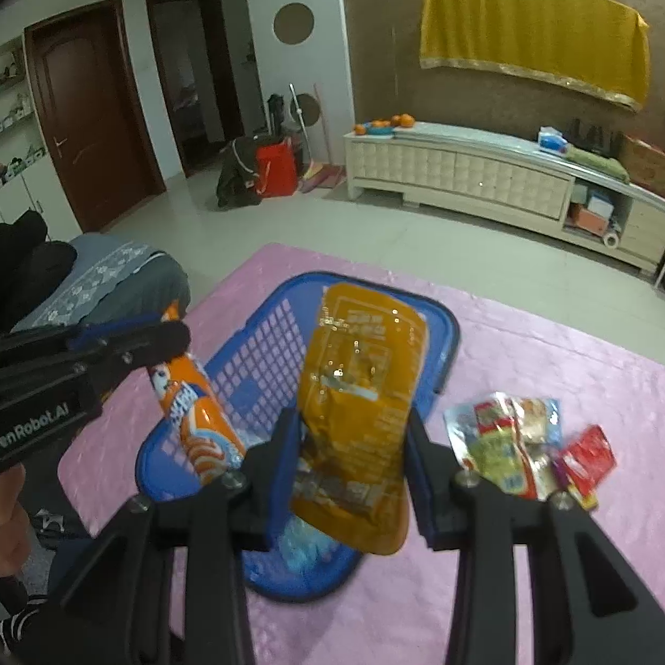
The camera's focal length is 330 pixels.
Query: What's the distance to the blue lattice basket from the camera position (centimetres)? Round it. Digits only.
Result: 29
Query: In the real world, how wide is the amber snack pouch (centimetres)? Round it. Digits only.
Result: 4
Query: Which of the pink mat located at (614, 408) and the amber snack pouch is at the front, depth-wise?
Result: amber snack pouch
